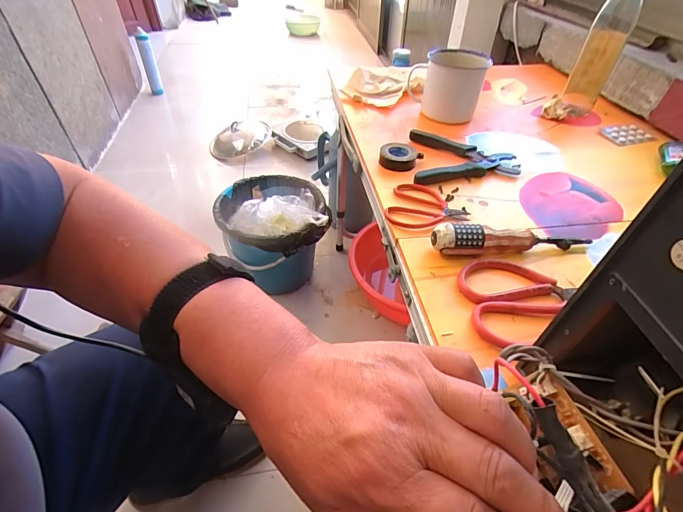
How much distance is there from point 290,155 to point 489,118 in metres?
1.039

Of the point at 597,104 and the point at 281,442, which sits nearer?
the point at 281,442

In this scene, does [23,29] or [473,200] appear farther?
[23,29]

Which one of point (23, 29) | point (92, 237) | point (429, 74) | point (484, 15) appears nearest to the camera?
point (92, 237)

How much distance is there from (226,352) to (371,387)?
8.4 cm

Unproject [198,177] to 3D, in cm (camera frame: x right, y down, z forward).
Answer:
(-67.4, -37.0, 172.1)

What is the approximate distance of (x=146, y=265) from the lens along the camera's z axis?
237 millimetres

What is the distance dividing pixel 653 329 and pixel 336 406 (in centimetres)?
17.2

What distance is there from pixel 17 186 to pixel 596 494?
35.7cm

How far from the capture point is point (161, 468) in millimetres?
548

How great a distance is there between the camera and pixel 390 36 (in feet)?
6.630

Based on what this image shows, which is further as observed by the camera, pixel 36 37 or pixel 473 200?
pixel 36 37

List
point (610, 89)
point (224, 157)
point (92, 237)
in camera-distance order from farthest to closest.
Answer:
point (224, 157), point (610, 89), point (92, 237)

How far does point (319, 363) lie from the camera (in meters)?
0.203

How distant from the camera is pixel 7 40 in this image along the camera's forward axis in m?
1.063

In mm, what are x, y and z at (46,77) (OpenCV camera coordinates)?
(-976, -589, 1209)

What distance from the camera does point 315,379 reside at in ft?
0.635

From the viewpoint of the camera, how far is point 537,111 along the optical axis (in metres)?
0.668

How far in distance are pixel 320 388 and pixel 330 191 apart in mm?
1094

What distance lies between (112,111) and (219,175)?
1.933 ft

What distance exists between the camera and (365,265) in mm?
1133

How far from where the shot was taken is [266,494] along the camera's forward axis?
0.702m

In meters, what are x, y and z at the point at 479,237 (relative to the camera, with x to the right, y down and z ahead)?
(0.145, -0.019, 0.385)
